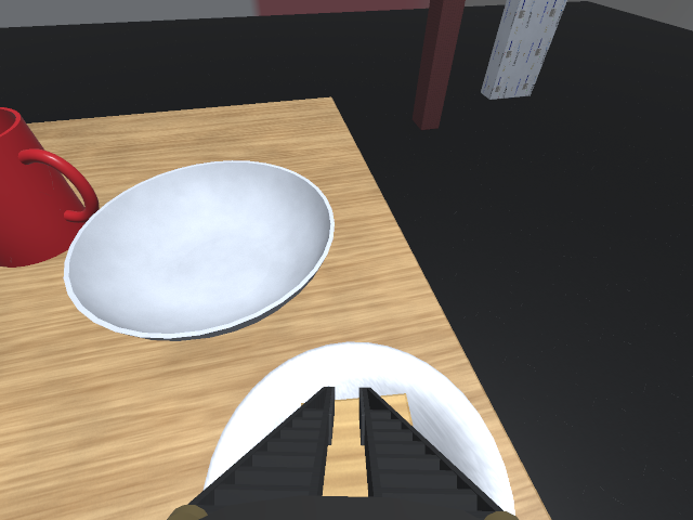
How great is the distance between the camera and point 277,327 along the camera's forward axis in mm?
250

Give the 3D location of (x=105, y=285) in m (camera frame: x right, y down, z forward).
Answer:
(-0.172, 0.018, 0.241)

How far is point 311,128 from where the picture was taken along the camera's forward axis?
468 millimetres

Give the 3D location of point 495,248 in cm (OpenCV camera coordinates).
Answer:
(56.4, -4.3, 127.9)

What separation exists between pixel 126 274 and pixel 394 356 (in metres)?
0.212

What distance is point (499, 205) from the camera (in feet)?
4.797

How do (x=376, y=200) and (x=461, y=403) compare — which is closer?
(x=461, y=403)

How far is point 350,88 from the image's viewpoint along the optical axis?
2.360 meters

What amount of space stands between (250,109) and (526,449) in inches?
37.06

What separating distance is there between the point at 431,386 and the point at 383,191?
4.538ft

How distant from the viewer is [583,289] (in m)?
1.146

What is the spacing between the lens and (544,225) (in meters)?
1.371

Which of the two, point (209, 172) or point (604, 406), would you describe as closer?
point (209, 172)

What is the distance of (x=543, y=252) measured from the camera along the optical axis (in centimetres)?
126.5

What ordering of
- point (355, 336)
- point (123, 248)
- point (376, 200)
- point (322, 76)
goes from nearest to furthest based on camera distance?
point (355, 336) → point (123, 248) → point (376, 200) → point (322, 76)

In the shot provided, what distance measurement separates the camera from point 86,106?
2.122 m

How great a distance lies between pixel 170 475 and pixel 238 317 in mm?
97

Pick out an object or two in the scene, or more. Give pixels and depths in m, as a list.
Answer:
- bowl [199,250]: 0.298 m
- mug [37,197]: 0.269 m
